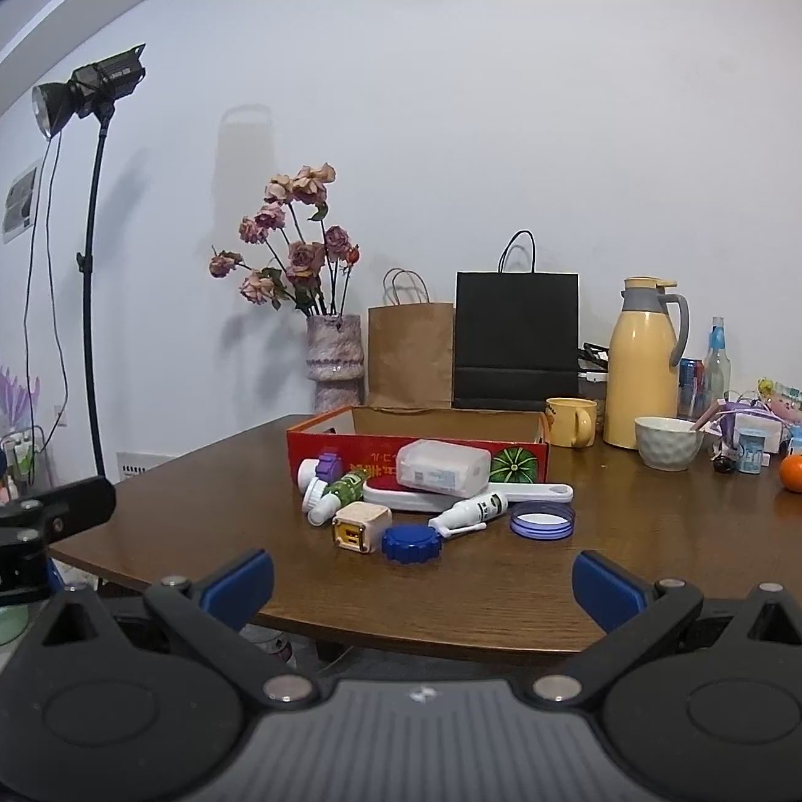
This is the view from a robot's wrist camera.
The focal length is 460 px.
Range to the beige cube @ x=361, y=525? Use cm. 40.1 cm
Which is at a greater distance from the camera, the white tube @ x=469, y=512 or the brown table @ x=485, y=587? the white tube
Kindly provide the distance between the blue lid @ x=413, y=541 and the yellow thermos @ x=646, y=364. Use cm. 56.1 cm
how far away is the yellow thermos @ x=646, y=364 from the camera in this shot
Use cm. 72.5 cm
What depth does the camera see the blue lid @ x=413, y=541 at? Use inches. 15.5 in
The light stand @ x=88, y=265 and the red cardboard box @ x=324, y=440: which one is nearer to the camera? the red cardboard box
